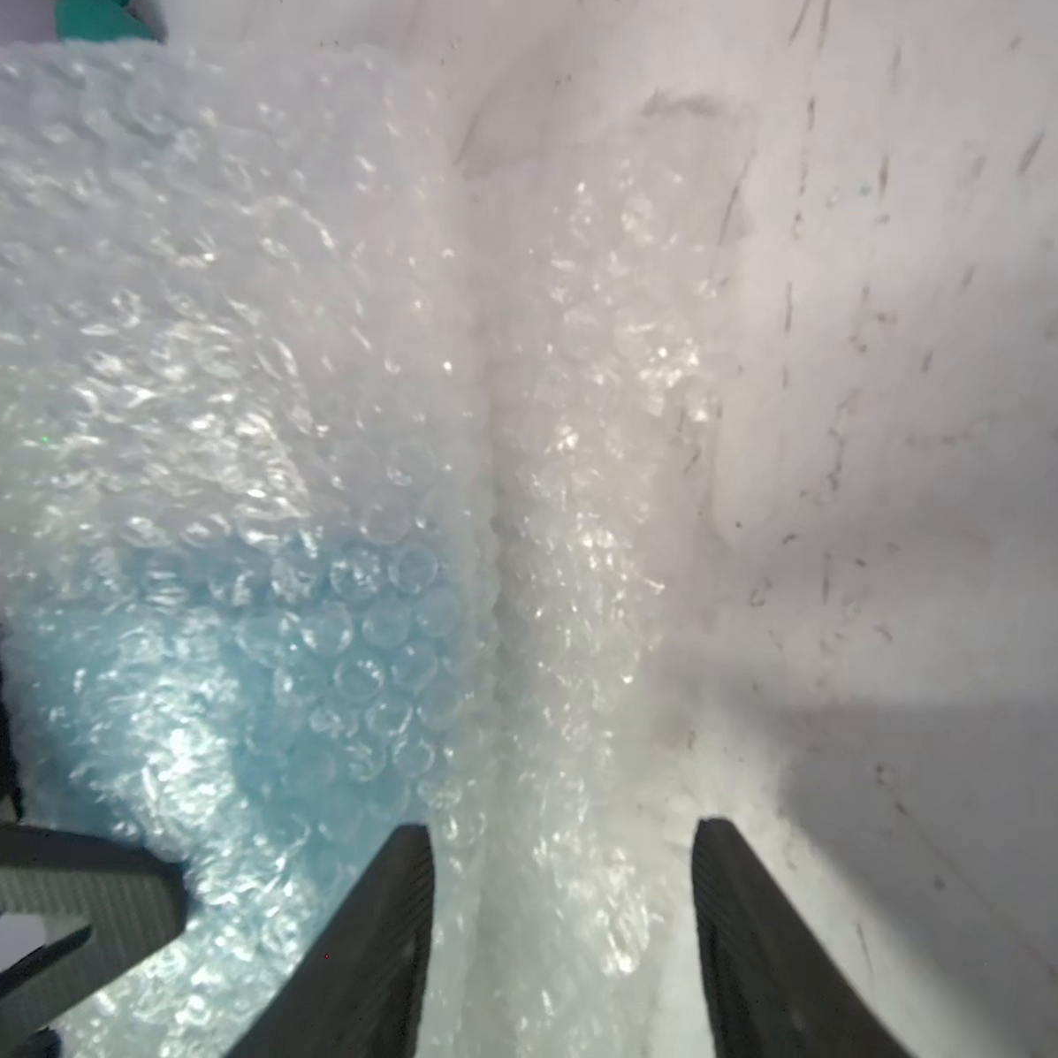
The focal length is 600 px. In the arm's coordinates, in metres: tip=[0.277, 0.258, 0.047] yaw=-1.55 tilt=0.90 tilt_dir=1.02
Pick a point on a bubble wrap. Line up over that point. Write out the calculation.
Bubble wrap: pixel (203, 224)
Where the gripper would land: (681, 786)
Gap right in the image ~ -0.046 m
Gap up in the image ~ 0.096 m
Image right, in the arm's axes = (cos(yaw), sin(yaw)) = (cos(-1.55), sin(-1.55)) = (0.021, -1.000)
Image up, in the arm's axes = (-sin(yaw), cos(yaw)) = (1.000, 0.021)
Move = gap right * image right + gap up * image up = -0.046 * (0.021, -1.000) + 0.096 * (1.000, 0.021) = (0.095, 0.048) m
New position = tip + move = (0.277, 0.258) + (0.095, 0.048) = (0.372, 0.306) m
Length of the move = sqrt(0.095**2 + 0.048**2) = 0.106 m
Lined up before the move (within 0.02 m)? 0.106 >= 0.02, so no
